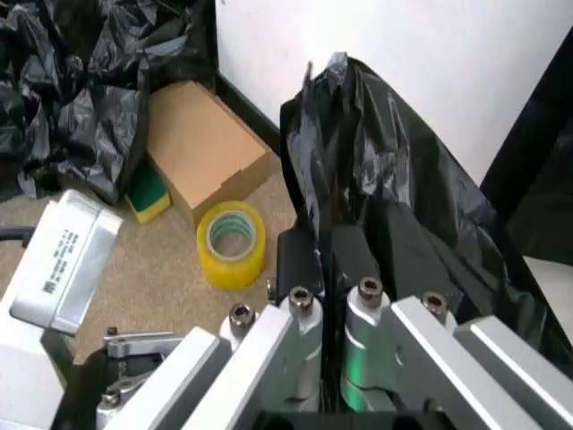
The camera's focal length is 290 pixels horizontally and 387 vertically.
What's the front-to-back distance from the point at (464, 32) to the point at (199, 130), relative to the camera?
The point at (199, 130) is 27.8 centimetres farther back.
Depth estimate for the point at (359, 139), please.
It's 15.2 centimetres away.
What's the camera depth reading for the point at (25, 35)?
59.2 centimetres or so.
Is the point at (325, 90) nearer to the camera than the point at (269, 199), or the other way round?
The point at (325, 90) sits closer.
